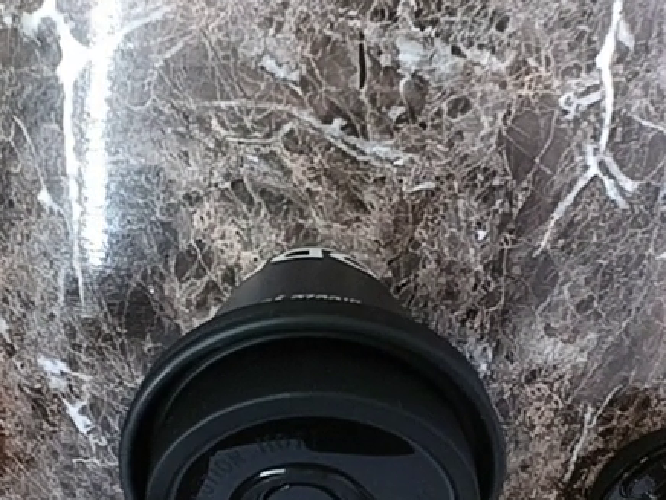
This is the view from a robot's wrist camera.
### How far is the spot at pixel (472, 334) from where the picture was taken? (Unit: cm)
22

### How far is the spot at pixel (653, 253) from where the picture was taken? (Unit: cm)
21

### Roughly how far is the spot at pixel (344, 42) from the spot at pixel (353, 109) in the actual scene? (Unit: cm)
3

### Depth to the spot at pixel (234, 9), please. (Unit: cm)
18

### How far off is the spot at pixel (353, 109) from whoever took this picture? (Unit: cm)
19

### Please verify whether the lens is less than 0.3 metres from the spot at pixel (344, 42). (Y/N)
Y

